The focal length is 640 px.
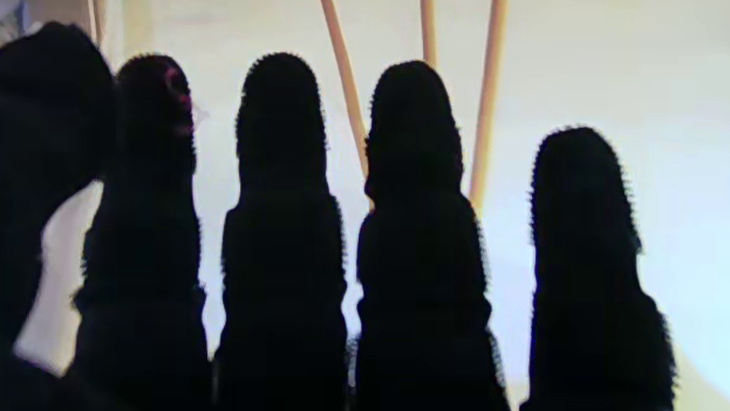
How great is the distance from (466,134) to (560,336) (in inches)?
16.07

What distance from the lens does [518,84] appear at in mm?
498

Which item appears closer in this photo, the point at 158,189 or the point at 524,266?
the point at 158,189

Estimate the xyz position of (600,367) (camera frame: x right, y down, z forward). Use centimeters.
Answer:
(3.9, 2.7, 11.8)

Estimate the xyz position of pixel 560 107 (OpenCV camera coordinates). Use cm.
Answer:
(14.1, -7.4, 49.1)

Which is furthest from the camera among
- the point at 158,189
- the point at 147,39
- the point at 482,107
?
the point at 147,39

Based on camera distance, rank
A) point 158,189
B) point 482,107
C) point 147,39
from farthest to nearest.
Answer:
point 147,39, point 482,107, point 158,189

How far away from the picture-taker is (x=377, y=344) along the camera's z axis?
0.362 ft

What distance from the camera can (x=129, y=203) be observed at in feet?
0.364

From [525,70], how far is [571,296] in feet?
1.298

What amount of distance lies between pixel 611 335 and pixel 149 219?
0.273 feet

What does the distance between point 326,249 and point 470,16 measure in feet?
1.394

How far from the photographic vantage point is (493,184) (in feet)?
1.703

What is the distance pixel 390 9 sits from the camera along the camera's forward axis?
1.708 ft

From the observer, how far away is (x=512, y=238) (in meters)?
0.522

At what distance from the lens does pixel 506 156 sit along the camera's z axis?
1.678ft

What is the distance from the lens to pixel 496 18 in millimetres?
494

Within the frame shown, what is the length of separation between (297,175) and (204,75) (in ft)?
1.699

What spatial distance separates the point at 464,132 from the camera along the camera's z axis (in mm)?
521

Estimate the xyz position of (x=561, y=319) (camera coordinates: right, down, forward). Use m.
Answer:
(0.035, 0.020, 0.124)

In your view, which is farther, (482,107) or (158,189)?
(482,107)

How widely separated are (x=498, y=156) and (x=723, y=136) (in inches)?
5.68
